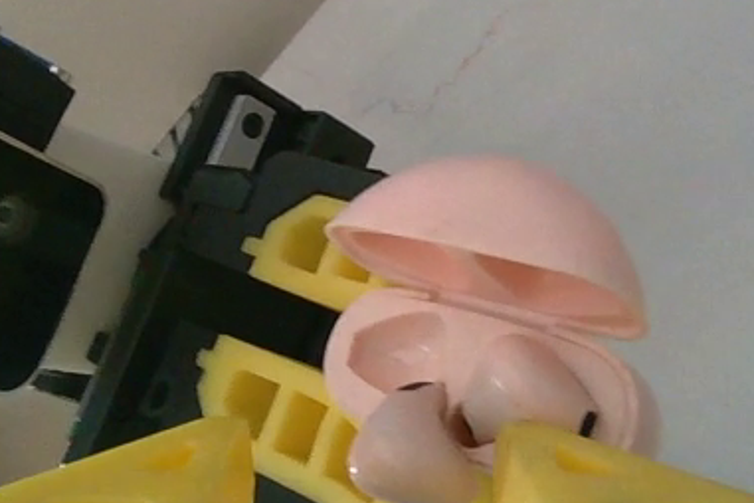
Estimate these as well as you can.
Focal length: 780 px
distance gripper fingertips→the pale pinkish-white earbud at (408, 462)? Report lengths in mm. 5 millimetres
